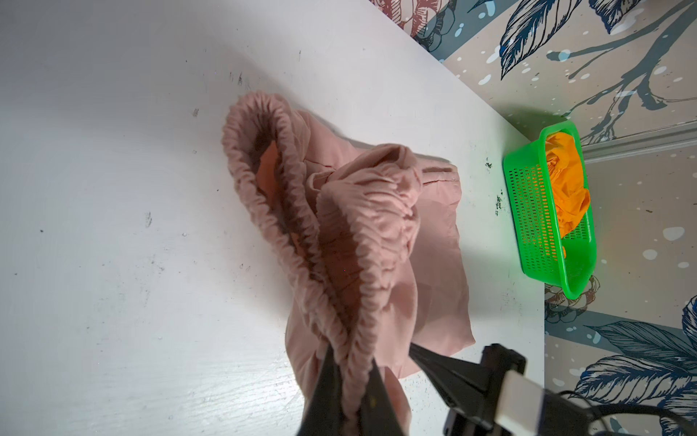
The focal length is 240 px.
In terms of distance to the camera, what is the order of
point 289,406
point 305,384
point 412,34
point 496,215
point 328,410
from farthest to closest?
1. point 496,215
2. point 412,34
3. point 289,406
4. point 305,384
5. point 328,410

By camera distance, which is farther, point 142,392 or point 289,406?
point 289,406

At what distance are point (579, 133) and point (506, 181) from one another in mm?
288

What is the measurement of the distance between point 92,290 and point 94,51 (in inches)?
7.37

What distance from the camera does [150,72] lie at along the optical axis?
8.96 inches

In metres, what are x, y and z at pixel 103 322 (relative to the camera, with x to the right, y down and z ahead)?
(-0.202, 0.086, 0.204)

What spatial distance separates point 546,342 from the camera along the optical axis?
0.727 m

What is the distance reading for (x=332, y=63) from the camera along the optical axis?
0.344m

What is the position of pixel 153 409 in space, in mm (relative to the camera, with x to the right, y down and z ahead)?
(-172, 164, 218)

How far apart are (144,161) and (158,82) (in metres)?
0.072

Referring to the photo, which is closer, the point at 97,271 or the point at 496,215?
the point at 97,271

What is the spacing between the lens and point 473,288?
507 mm

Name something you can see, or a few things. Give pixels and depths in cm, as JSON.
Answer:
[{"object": "orange shorts", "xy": [569, 189], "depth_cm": 64.5}, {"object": "green basket", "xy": [536, 211], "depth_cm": 55.7}]

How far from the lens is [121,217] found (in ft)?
0.699

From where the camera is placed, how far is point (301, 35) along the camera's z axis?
317mm

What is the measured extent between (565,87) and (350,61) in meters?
0.512

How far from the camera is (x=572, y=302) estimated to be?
2.288 feet

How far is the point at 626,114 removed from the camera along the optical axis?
588 millimetres
